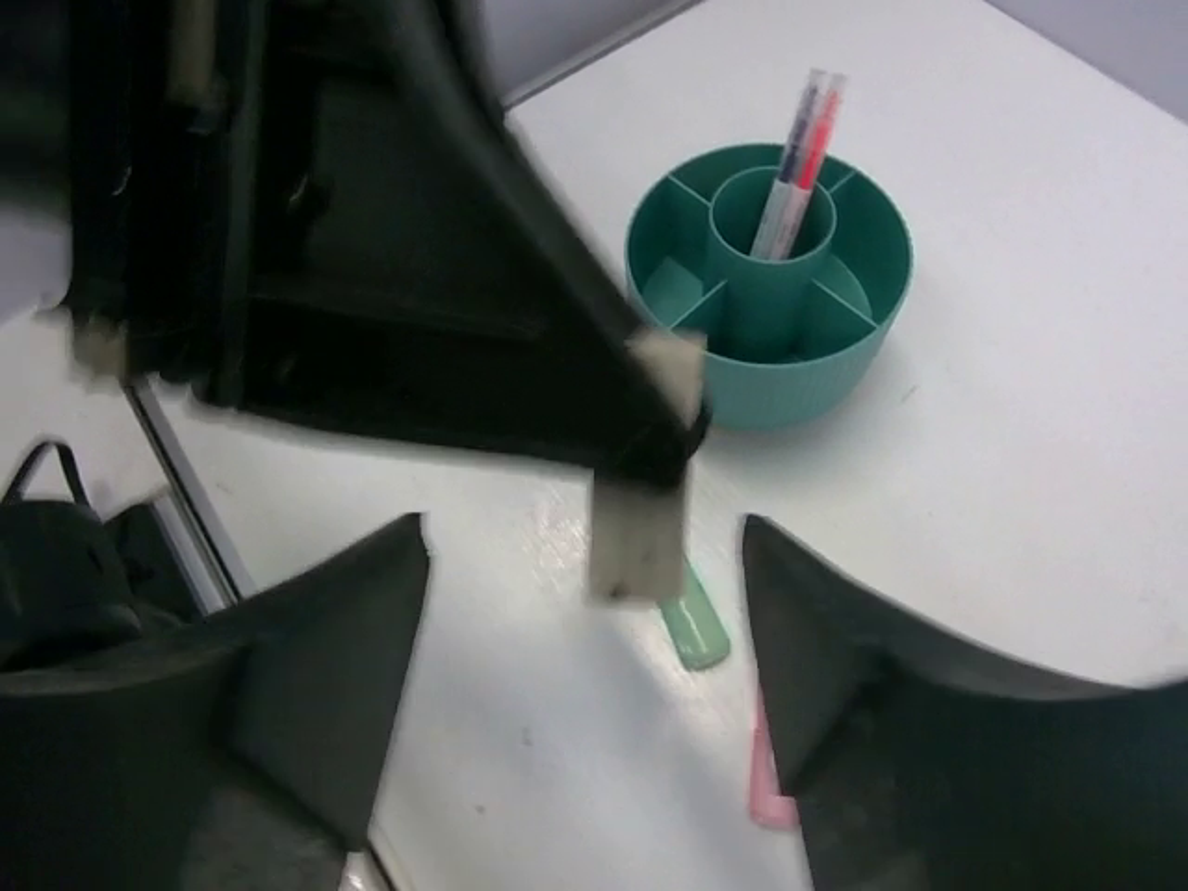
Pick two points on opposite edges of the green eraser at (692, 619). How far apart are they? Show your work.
True size ≈ 2.6 cm
Opposite edges: (668, 631), (713, 609)
Apparent size = √((713 - 668)² + (631 - 609)²) = 50 px
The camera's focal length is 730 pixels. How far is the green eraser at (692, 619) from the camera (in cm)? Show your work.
Depth = focal length × true size / apparent size = 730 × 2.6 / 50 = 38.0 cm
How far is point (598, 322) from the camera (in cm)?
12.9
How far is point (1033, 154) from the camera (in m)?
0.515
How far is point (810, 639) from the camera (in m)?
0.094
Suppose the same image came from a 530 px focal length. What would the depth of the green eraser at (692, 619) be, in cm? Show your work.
Depth = focal length × true size / apparent size = 530 × 2.6 / 50 = 27.6 cm
